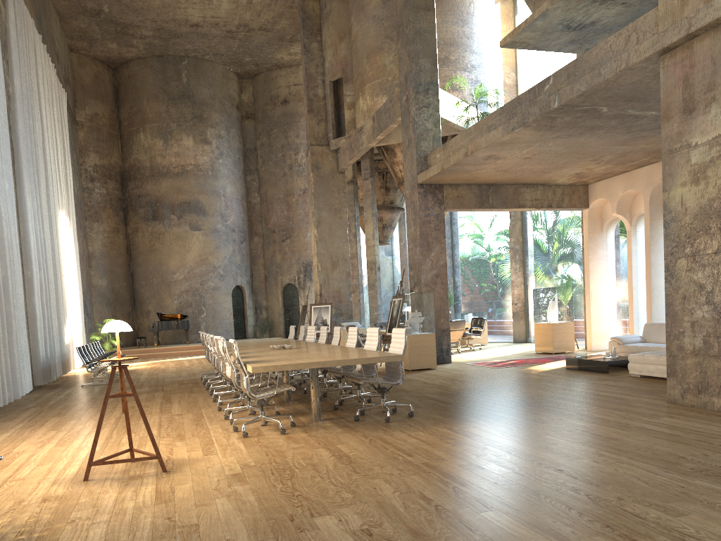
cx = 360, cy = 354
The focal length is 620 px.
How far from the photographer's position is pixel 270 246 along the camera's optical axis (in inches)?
1061

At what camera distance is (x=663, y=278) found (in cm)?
1276

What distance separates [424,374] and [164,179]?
17178 mm

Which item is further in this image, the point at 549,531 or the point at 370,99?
the point at 370,99

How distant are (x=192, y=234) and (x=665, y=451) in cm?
2240

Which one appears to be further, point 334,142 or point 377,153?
point 377,153

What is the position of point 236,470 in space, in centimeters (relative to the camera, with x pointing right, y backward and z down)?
(-102, -508, 95)

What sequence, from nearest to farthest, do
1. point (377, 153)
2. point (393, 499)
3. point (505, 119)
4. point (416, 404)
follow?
1. point (393, 499)
2. point (416, 404)
3. point (505, 119)
4. point (377, 153)

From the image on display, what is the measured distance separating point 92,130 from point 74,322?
1035cm

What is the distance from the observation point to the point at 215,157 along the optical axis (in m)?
25.0

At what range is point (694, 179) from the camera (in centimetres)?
651

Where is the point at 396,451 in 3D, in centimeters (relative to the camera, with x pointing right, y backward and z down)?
(32, -542, 85)

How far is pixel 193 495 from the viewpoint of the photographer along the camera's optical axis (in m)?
4.42

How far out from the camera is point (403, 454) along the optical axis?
17.5 feet

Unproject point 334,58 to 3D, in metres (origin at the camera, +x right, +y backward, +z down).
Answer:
(-0.79, -18.95, -9.06)

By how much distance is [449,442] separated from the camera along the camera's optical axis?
566 centimetres

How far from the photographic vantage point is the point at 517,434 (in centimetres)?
583

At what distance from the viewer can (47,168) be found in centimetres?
1509

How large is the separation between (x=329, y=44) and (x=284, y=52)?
20.2ft

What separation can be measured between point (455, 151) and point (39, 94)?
33.9 feet

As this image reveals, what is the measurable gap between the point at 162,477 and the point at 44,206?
12067 millimetres

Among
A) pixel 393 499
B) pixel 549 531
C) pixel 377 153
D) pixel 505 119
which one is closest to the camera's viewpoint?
pixel 549 531

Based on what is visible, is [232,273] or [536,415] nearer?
[536,415]
